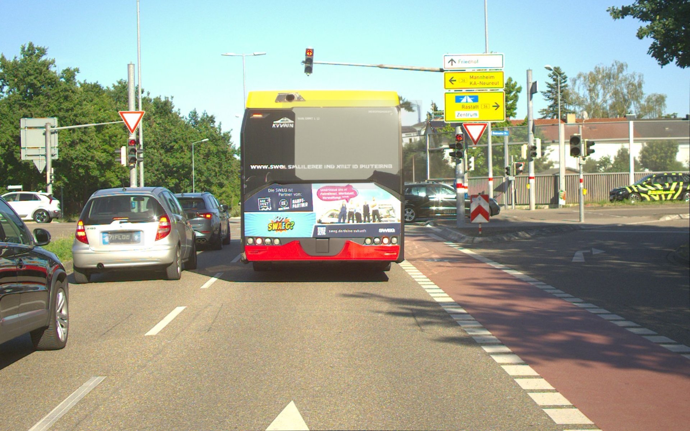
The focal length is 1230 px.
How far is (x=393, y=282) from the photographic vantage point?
19.9 meters

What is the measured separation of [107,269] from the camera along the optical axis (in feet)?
67.7

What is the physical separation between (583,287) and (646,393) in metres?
9.59

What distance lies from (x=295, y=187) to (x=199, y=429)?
11.0 metres

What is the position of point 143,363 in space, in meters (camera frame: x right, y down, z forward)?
(-1.76, 1.34, 10.91)

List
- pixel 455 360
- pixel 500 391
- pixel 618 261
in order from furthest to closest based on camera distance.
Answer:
pixel 618 261 > pixel 455 360 > pixel 500 391

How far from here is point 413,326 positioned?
13.8 metres

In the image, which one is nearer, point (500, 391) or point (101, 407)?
point (101, 407)

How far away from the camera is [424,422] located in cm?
822

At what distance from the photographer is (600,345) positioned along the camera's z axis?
12.1 m

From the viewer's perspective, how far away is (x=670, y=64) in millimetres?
25072

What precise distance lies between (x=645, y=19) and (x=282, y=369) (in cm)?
1627

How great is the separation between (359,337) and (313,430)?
4937 mm

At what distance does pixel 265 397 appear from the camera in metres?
9.26

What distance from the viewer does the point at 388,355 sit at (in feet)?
37.6

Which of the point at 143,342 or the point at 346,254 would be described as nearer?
the point at 143,342

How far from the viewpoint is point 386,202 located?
62.2 ft

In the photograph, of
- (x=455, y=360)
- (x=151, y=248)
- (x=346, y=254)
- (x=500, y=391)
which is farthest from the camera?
(x=151, y=248)

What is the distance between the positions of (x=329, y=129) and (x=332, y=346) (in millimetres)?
7279

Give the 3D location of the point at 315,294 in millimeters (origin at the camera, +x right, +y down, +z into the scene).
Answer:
(-390, 1185, 17537)

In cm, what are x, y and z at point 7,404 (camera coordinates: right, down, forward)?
(-244, 140, 897)

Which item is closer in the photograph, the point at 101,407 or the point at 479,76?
the point at 101,407

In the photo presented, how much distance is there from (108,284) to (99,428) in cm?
1248
